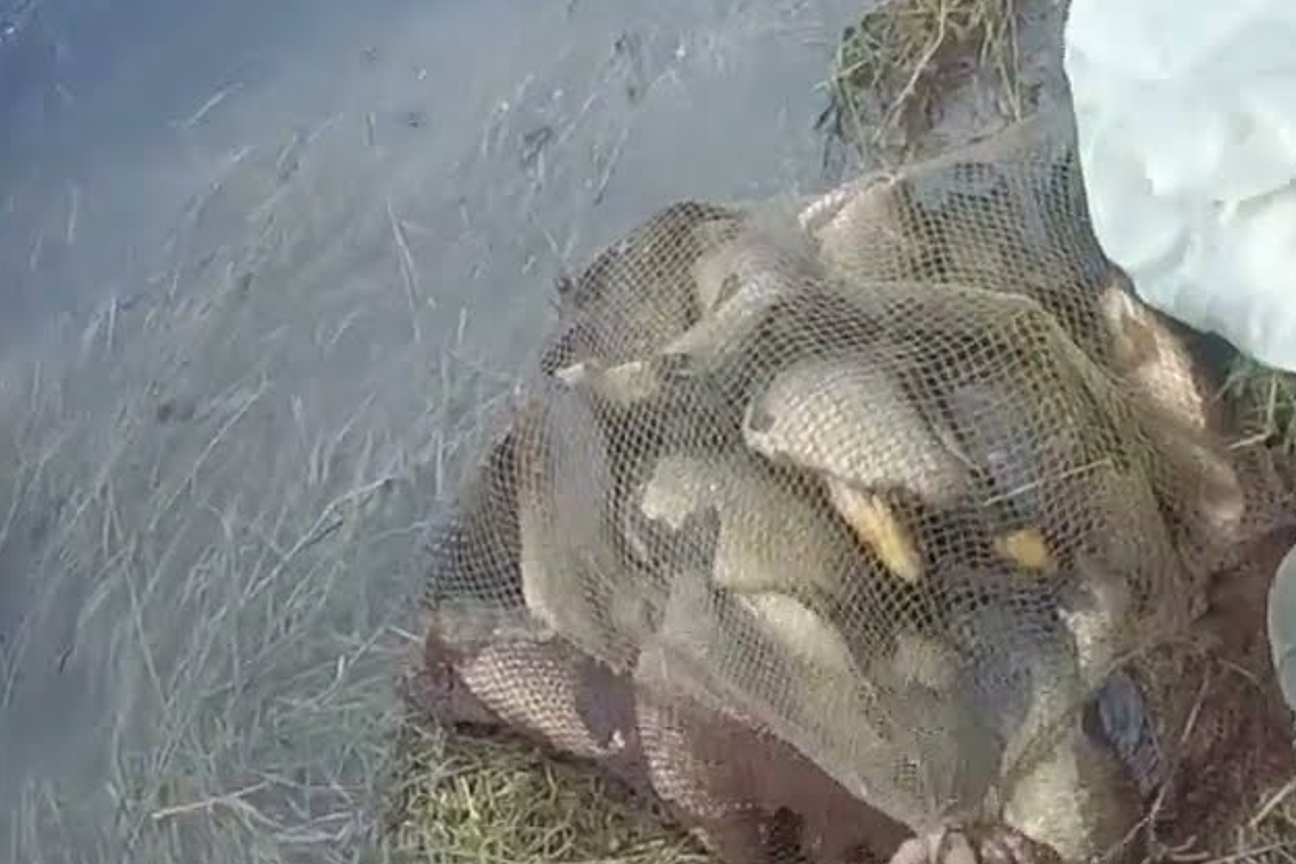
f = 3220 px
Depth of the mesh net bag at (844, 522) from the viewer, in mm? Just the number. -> 2154
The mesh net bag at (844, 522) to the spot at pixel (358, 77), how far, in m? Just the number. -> 0.641
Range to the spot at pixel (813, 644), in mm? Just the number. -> 2166
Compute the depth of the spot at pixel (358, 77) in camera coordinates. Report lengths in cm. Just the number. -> 249.9
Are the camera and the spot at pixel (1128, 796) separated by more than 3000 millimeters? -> no
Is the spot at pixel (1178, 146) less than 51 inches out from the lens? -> no
